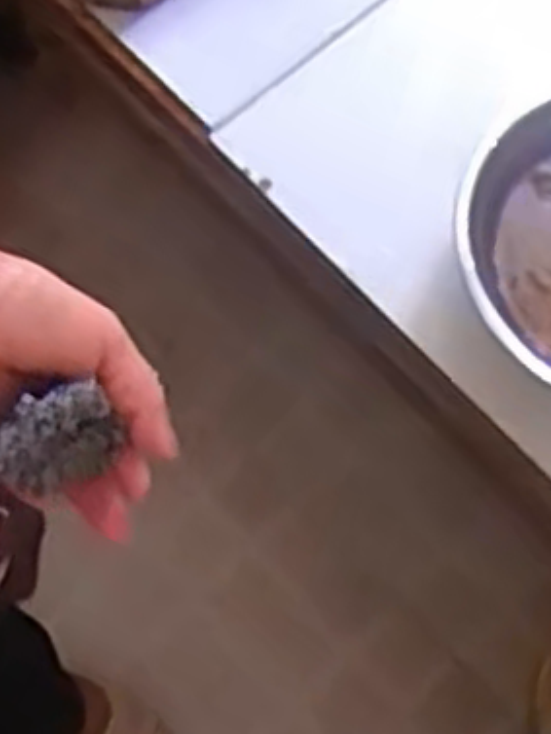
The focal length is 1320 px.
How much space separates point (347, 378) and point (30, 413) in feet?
3.00

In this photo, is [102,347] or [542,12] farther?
[542,12]

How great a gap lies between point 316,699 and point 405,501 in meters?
0.22

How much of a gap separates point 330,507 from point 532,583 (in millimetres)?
223

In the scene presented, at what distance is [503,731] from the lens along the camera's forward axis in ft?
4.22

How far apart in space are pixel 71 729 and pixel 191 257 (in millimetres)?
498

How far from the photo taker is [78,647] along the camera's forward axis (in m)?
1.38

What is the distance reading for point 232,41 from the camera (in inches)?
34.54

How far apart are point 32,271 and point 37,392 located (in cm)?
4.5

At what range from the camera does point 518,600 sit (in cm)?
131.3

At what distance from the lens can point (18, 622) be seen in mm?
1275

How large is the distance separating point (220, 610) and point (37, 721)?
211 millimetres

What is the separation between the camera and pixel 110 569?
4.595ft

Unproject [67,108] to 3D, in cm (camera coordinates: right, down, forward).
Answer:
(-24.2, -30.2, 153.4)

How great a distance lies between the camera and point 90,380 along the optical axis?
49.7 cm

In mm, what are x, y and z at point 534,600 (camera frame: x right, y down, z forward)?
(257, 231, 1305)

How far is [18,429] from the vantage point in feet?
1.60

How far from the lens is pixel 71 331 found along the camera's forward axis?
50.0cm

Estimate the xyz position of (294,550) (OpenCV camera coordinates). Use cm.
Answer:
(2.1, 19.0, 138.8)
